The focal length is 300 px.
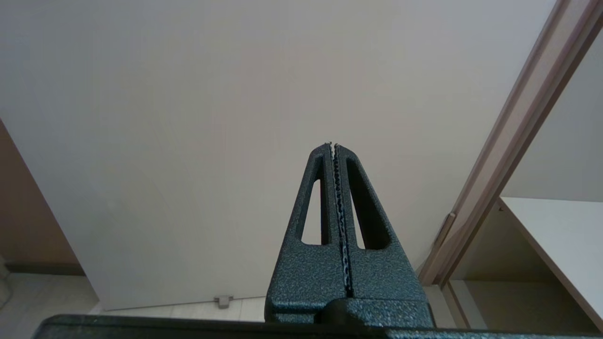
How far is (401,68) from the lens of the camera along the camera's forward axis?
485 millimetres

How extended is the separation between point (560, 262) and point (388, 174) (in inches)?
14.68

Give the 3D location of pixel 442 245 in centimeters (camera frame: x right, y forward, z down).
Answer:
(38.9, 82.6, 20.6)

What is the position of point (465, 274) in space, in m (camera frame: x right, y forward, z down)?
(0.521, 0.946, 0.330)

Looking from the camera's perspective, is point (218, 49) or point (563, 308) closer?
point (218, 49)

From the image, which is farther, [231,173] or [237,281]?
[237,281]

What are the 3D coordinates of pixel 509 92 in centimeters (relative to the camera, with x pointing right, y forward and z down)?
(38.1, 54.2, -14.2)

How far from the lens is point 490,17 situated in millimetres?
453

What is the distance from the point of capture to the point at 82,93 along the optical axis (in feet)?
1.466

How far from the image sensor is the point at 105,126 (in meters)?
0.485

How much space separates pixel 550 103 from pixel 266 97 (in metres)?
0.519

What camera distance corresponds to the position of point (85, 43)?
1.331 feet

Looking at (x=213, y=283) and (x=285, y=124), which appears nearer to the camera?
(x=285, y=124)

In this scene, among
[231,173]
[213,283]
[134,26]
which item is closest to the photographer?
[134,26]

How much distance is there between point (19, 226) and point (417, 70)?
111.6 centimetres

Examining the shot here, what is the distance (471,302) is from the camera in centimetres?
91.7

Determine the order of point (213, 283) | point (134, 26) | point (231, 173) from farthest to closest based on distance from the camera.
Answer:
1. point (213, 283)
2. point (231, 173)
3. point (134, 26)

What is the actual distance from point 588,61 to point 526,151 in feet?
0.609

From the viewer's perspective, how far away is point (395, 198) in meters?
0.688

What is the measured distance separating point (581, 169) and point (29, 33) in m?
1.045

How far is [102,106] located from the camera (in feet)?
1.519

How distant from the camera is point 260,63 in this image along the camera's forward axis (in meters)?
0.454

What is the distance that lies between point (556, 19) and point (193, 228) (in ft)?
2.492
